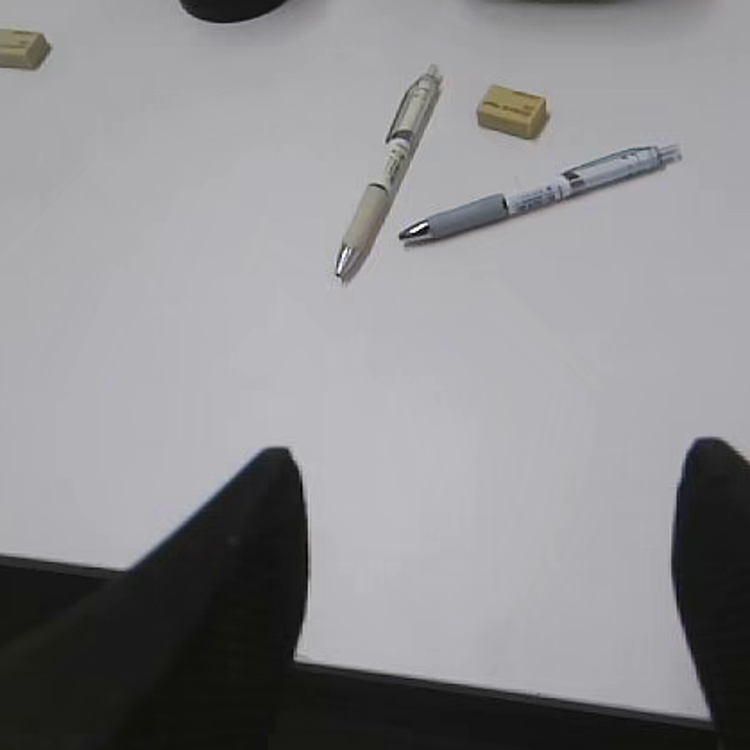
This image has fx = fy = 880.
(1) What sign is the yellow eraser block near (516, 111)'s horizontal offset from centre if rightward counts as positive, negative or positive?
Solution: positive
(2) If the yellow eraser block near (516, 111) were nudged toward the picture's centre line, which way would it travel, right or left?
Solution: left
